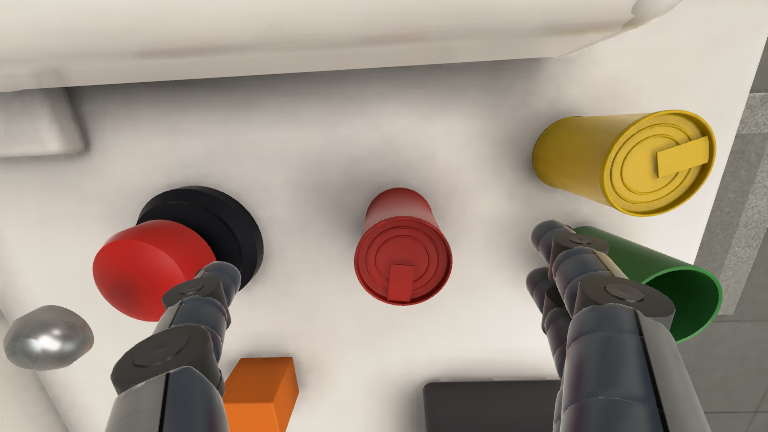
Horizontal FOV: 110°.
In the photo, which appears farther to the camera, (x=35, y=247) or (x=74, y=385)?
(x=74, y=385)

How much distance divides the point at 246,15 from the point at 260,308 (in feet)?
0.768

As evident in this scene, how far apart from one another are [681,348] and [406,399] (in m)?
1.882

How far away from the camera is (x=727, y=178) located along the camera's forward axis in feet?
3.565

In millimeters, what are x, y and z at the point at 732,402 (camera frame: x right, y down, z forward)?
(1871, 1001, 1471)

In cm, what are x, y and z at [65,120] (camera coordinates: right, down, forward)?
(-23.0, -6.9, 19.8)

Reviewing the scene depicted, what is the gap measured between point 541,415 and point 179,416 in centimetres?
29.1

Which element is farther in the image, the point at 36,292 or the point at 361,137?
the point at 36,292

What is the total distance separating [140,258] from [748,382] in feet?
8.357

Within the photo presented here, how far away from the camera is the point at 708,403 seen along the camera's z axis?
1477 mm

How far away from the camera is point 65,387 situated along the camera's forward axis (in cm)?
29.5

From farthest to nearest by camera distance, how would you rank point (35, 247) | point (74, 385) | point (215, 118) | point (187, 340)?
point (74, 385) > point (35, 247) > point (215, 118) > point (187, 340)

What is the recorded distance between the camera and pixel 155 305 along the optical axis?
0.176 m

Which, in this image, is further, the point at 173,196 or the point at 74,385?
the point at 74,385

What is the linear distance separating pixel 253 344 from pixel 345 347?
0.091 metres

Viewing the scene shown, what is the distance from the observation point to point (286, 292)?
0.828ft

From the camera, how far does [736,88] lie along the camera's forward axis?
193 millimetres

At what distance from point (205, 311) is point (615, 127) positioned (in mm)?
202

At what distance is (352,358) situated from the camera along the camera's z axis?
27.4cm

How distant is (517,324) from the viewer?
25.7cm

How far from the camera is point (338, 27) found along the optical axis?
0.107 meters

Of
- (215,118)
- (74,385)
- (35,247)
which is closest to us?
(215,118)

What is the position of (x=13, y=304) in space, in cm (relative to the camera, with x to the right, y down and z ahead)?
(-35.6, 8.5, 26.3)
